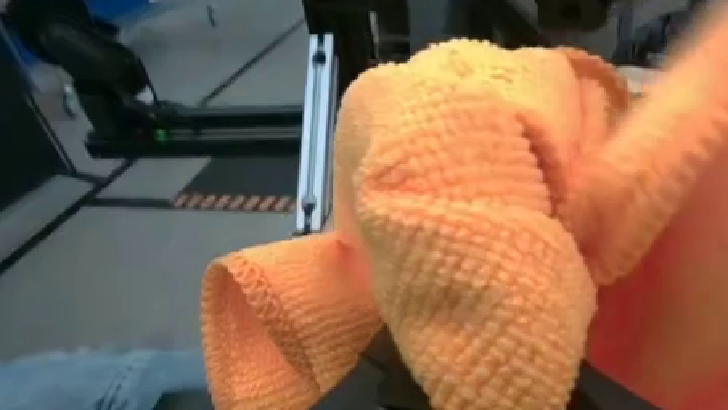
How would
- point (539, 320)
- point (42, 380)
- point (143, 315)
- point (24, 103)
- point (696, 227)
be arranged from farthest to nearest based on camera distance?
1. point (24, 103)
2. point (143, 315)
3. point (42, 380)
4. point (696, 227)
5. point (539, 320)

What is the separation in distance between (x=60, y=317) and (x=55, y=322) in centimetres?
2.2

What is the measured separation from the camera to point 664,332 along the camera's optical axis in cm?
11.7

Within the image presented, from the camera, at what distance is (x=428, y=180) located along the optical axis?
0.237ft

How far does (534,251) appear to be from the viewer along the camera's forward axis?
68mm

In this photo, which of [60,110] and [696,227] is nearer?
[696,227]

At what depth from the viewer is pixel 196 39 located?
400.6cm

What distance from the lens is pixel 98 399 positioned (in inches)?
19.21

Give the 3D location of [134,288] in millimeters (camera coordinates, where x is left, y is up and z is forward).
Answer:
(751, -277, 1776)

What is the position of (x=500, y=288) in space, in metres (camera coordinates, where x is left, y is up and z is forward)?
(-0.018, -0.011, 0.065)

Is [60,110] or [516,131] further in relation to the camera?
[60,110]

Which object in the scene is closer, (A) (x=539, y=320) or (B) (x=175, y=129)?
(A) (x=539, y=320)

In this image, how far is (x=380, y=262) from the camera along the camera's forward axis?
0.07 m

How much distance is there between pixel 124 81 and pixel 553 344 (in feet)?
1.68

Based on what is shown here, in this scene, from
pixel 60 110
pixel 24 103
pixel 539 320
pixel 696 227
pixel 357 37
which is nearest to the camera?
pixel 539 320

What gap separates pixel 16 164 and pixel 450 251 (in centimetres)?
301.0

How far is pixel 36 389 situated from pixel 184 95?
282.4 centimetres

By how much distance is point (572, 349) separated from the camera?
0.214 ft

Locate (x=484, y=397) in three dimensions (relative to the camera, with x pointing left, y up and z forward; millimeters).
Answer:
(-14, -23, 60)

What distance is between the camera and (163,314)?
1637mm

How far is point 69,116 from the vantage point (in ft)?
10.74

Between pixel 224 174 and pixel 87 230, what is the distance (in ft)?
1.86
